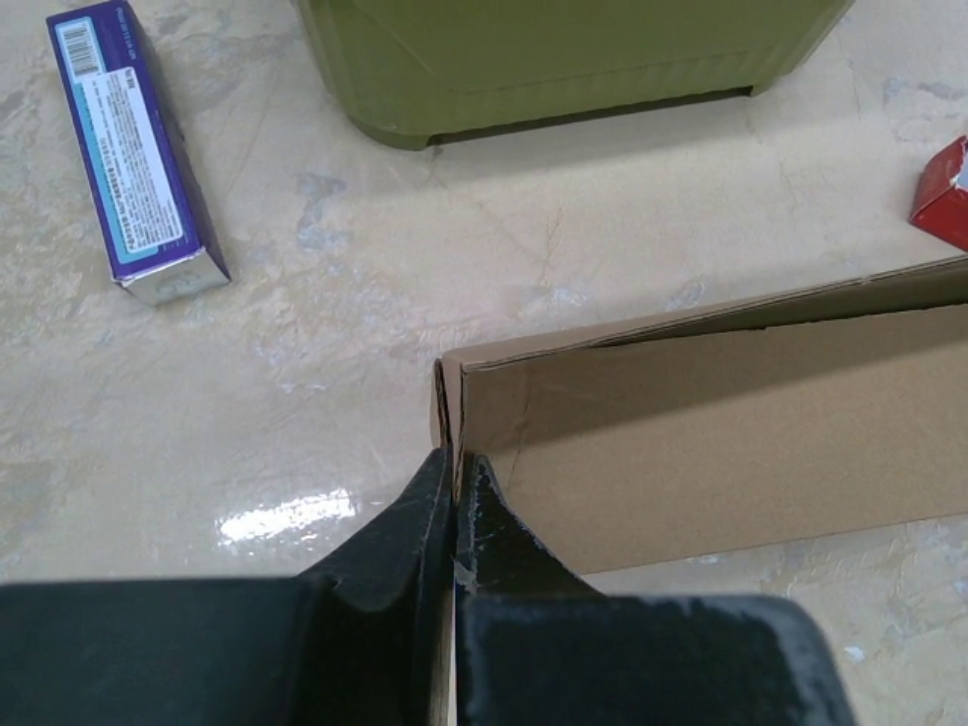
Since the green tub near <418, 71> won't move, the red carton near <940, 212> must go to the left in the image to meet it.
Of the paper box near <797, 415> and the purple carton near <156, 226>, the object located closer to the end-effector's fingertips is the paper box.
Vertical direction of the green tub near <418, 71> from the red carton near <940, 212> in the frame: up
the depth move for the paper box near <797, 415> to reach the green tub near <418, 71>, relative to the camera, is farther
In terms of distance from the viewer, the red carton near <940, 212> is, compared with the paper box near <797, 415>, farther.
